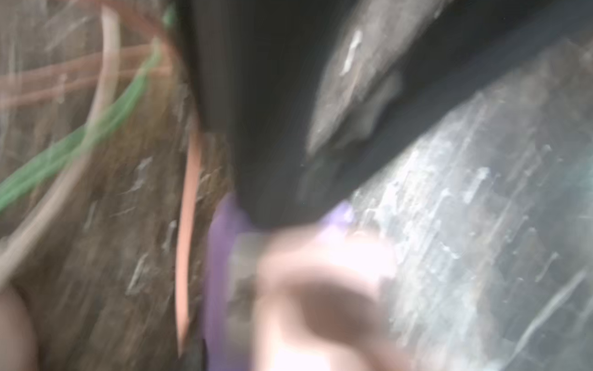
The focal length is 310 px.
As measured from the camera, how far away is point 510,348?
5.42 inches

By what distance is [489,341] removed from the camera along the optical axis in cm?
13.7

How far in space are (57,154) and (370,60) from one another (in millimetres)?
154

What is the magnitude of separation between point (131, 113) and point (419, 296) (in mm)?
152

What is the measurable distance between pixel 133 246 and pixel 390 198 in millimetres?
117

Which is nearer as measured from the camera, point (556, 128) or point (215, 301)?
point (215, 301)

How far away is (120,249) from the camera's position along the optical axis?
5.19 inches

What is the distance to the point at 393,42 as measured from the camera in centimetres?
15.4

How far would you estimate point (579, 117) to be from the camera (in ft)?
0.510

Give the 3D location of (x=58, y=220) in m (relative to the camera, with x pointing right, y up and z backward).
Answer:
(-0.106, -0.015, -0.132)

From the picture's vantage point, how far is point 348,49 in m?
0.152

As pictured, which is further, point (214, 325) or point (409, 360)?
point (409, 360)

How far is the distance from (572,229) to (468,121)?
64 mm

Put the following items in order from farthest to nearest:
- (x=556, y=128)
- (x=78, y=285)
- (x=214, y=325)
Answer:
(x=556, y=128), (x=78, y=285), (x=214, y=325)

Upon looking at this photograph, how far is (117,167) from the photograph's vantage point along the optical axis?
0.136 meters

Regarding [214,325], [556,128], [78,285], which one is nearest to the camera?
[214,325]

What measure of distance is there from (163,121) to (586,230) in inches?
7.91

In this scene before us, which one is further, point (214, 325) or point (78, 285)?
point (78, 285)

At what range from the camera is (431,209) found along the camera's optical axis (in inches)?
5.66

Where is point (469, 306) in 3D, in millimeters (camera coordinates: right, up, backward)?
(75, -49, -139)

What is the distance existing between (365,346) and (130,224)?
4.46 inches

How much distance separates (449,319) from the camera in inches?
5.41

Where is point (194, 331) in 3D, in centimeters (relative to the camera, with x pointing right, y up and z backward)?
(-4.3, -5.7, -12.9)
